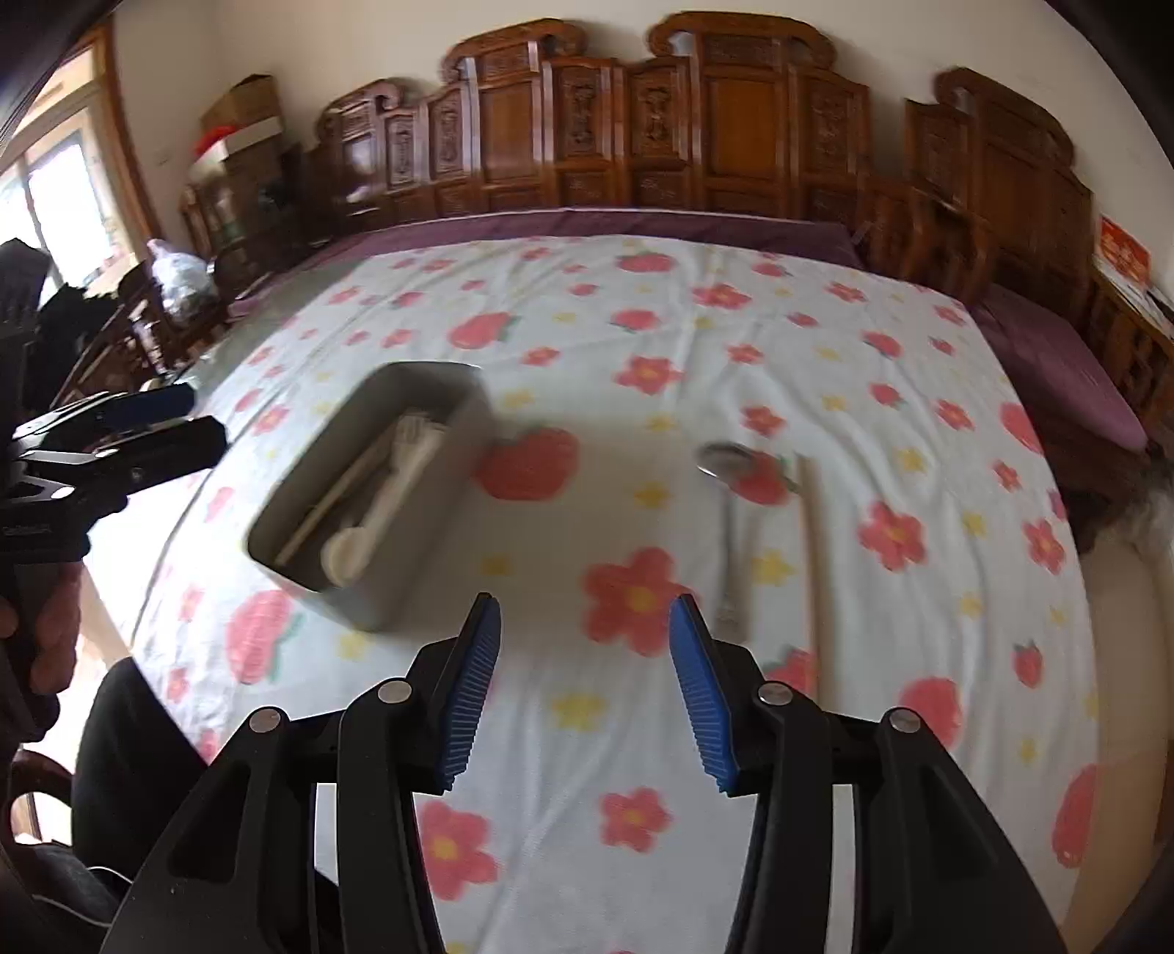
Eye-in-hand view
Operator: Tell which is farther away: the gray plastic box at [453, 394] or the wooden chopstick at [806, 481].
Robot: The gray plastic box
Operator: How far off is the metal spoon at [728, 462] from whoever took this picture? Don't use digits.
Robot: Thirty-one centimetres
